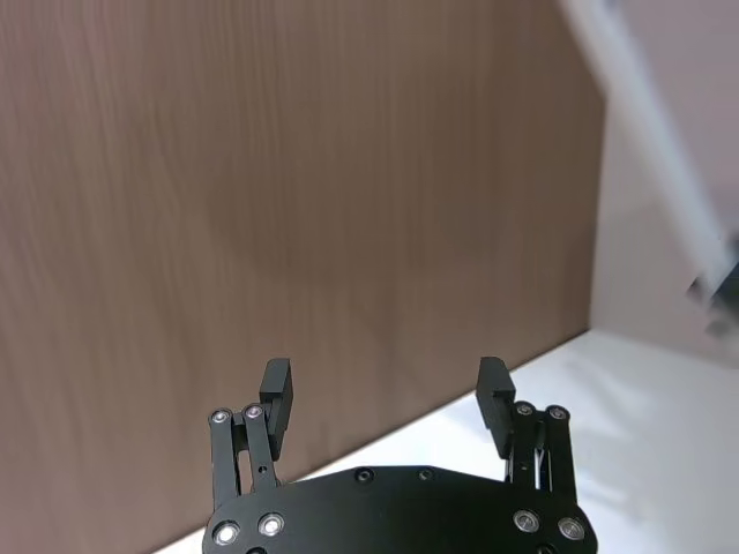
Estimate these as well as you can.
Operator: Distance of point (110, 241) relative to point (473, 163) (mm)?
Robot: Just about 335 millimetres.
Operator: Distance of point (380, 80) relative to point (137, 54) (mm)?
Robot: Just about 181 millimetres.
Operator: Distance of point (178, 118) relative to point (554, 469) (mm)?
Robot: Just about 275 millimetres.
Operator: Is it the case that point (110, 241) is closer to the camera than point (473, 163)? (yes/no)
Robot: Yes
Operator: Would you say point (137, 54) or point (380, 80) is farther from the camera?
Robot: I'd go with point (380, 80).
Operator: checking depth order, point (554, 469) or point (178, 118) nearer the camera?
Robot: Point (554, 469).
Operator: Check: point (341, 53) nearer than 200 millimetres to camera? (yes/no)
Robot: No
